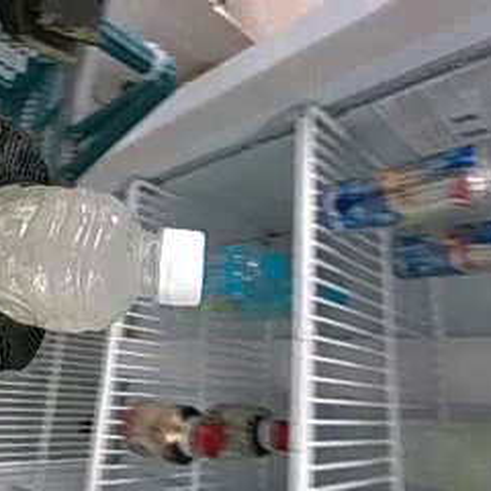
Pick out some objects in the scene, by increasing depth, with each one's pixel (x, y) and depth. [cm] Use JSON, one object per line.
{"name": "brown bottle red cap", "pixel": [209, 440], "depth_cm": 47.8}
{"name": "brown bottle red cap", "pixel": [281, 442], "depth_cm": 57.5}

